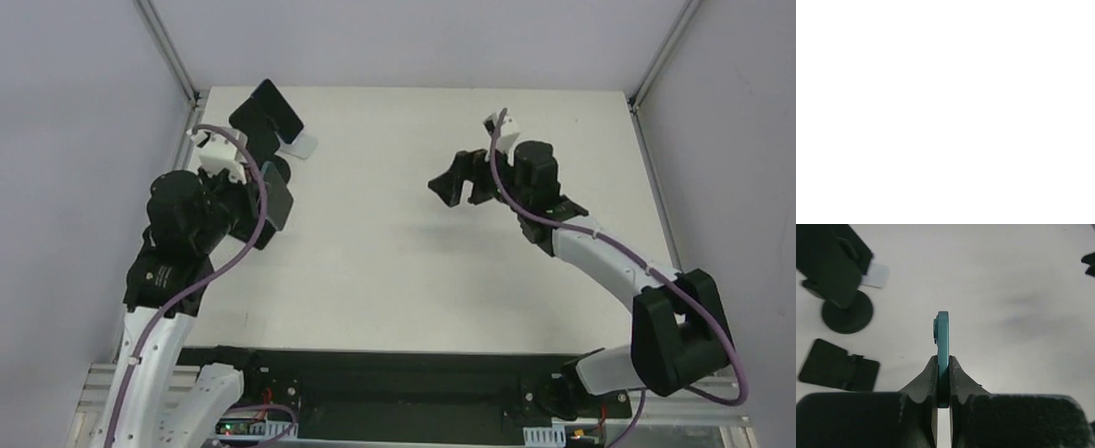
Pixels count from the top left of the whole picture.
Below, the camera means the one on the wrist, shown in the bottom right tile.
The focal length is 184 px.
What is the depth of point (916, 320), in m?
0.445
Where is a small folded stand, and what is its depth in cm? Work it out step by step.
Pixel: (838, 366)
Edges: (833, 387), (847, 352)
Size in pixels = √((847 − 833)² + (387 − 352)²) = 38 px
Actual size ≈ 6.4 cm
Depth = focal length × actual size ÷ size in pixels = 184 × 6.4 ÷ 38 = 31.0 cm
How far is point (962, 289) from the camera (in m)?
0.496
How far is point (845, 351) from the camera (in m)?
0.323
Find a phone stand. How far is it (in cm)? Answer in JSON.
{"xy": [846, 312], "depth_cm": 40.4}
